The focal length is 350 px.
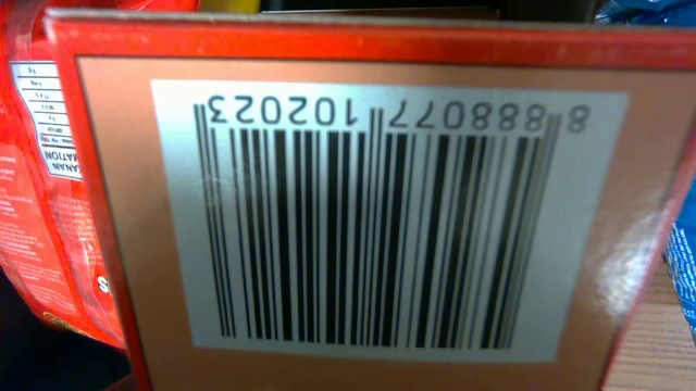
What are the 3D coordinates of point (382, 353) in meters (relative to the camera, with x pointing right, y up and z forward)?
(0.005, -0.021, 0.046)

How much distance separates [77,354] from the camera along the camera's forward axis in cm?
16.5

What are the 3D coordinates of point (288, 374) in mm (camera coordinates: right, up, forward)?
(-8, -25, 49)

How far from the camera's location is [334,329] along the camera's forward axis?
0.05 m

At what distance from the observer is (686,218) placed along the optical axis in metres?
0.12

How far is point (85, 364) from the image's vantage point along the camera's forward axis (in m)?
0.16

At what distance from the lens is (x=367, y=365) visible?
4.7 cm

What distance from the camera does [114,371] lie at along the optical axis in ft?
0.54

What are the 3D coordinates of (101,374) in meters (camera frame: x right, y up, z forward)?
(-0.114, -0.084, 0.163)

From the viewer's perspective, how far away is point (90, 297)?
12.4 centimetres

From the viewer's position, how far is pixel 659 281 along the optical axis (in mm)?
163

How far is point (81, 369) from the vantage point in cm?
16.2
